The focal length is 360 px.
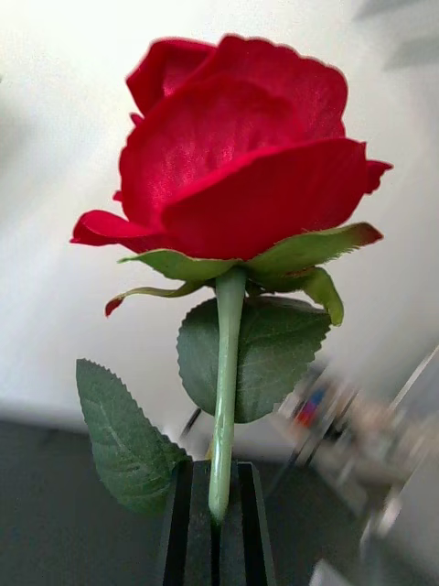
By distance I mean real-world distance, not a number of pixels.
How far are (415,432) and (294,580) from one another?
1.978m

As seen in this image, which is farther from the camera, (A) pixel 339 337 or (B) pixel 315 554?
(A) pixel 339 337

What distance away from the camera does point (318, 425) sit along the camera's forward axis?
2037 mm

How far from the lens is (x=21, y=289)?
1598 mm

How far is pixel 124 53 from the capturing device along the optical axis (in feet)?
4.658

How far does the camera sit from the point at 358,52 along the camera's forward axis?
1.812 metres

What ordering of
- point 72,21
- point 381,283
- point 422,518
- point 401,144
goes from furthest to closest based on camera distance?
point 381,283 > point 401,144 > point 422,518 > point 72,21

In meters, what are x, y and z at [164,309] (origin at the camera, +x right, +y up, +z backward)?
(-0.289, -0.085, -1.946)

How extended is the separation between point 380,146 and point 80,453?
95.13 inches

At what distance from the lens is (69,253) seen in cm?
162.5

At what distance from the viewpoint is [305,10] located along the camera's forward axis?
1.628 metres

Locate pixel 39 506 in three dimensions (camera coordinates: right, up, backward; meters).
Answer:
(-0.732, -0.881, -1.462)

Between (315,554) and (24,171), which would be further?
(315,554)

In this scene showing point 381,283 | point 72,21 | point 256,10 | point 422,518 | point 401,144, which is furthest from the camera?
point 381,283

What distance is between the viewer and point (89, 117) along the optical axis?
145.5 cm

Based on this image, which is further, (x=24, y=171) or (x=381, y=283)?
(x=381, y=283)

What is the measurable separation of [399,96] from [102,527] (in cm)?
266.3

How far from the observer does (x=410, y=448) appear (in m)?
2.828

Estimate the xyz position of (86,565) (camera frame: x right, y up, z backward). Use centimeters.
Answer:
(-50.0, -103.8, -135.1)

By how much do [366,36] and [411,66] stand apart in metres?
0.357

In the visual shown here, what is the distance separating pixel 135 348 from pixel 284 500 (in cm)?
143.9

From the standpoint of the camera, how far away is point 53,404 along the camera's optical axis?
6.166ft

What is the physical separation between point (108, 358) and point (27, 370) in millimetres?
387
